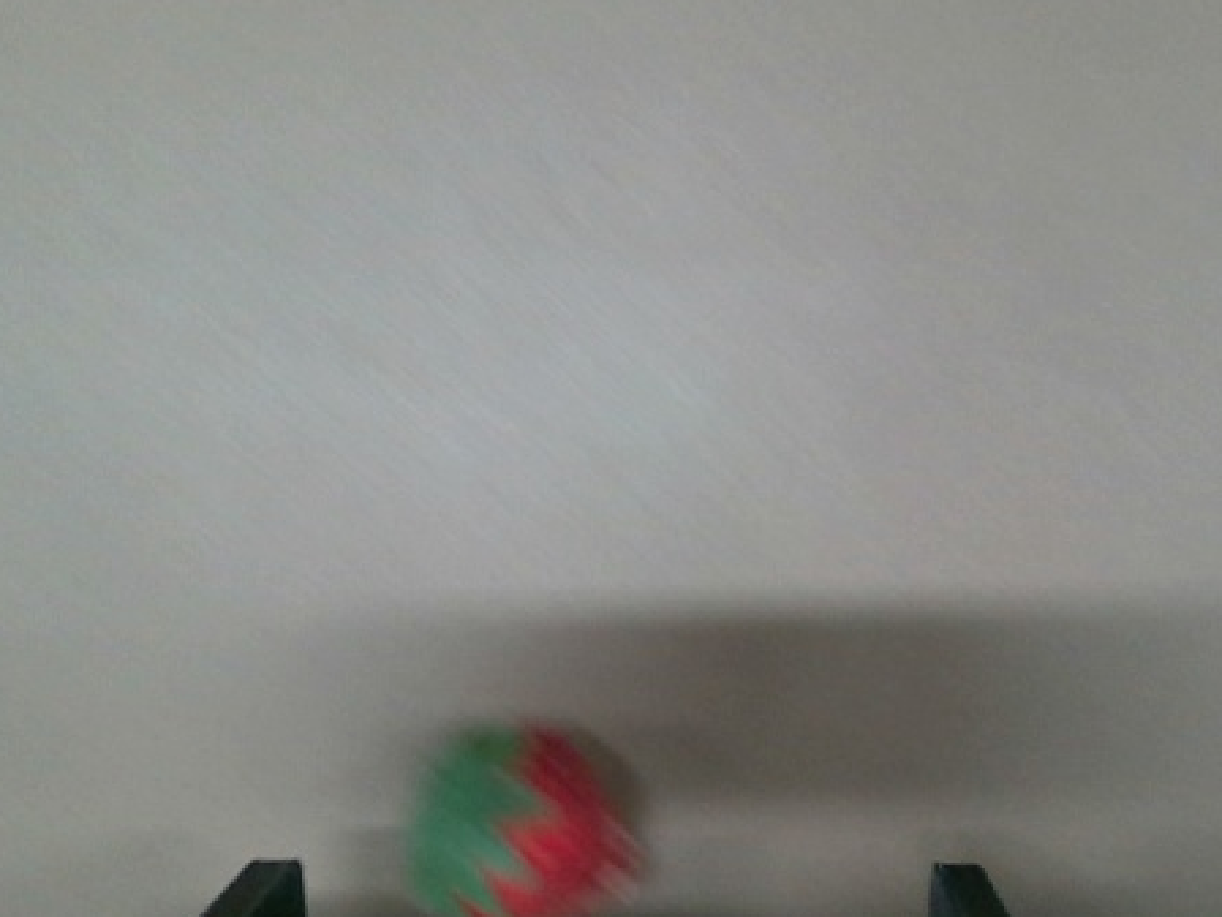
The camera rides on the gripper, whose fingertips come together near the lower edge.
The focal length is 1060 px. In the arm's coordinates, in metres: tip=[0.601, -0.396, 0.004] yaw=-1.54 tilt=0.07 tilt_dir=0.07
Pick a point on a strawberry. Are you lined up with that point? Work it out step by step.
Strawberry: at (523, 828)
Going straight down, the gripper lands at: (622, 875)
Gap right in the image ~ -0.014 m
Gap up in the image ~ 0.010 m
Image right, in the arm's axes = (cos(yaw), sin(yaw)) = (cos(-1.54), sin(-1.54)) = (0.031, -1.000)
Image up, in the arm's axes = (-sin(yaw), cos(yaw)) = (1.000, 0.031)
Move = gap right * image right + gap up * image up = -0.014 * (0.031, -1.000) + 0.010 * (1.000, 0.031) = (0.010, 0.014) m
New position = tip + move = (0.601, -0.396) + (0.010, 0.014) = (0.611, -0.382) m
Distance to move = sqrt(0.010**2 + 0.014**2) = 0.017 m
Lined up (within 0.02 m)? 0.017 < 0.02, so yes
